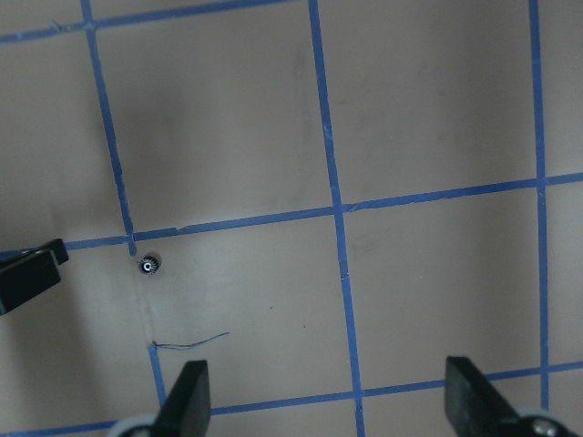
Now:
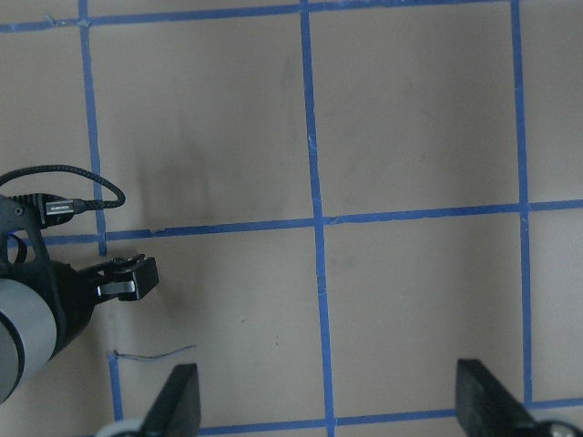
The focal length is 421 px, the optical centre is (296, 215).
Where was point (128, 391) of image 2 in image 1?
[169, 376]
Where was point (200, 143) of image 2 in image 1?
[217, 140]
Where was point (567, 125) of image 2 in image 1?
out of view
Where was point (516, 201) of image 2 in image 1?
[534, 176]
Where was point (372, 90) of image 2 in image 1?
[385, 74]
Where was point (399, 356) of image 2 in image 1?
[421, 331]
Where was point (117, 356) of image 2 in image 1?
[156, 346]
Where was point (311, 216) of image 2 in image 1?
[331, 204]
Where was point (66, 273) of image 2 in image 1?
moved
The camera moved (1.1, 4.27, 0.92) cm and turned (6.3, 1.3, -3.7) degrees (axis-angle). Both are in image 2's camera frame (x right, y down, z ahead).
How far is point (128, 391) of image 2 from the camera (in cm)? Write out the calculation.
In image 1: (169, 376)
Lens distortion: small
Without the rotation = (169, 376) rotated by (-6.3, -1.3, 3.7) degrees = (140, 424)
Shift in y = 424 - 391 = 33 px
Pixels from centre = 424 - 215 = 209 px
Depth = (focal length · move down - pixels from centre · move ahead) / shift = (421 · 4.27 - 209 · 0.92) / 33 = (1797.67 - 192.28) / 33 = 1605.39 / 33 = 48.6 cm
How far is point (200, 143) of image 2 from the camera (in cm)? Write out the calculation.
In image 1: (217, 140)
Lens distortion: small
Without the rotation = (217, 140) rotated by (-6.3, -1.3, 3.7) degrees = (212, 182)
Shift in y = 182 - 143 = 39 px
Pixels from centre = 182 - 215 = -33 px
Depth = (focal length · move down - pixels from centre · move ahead) / shift = (421 · 4.27 - (-33) · 0.92) / 39 = (1797.67 - (-30.36)) / 39 = 1828.03 / 39 = 46.9 cm
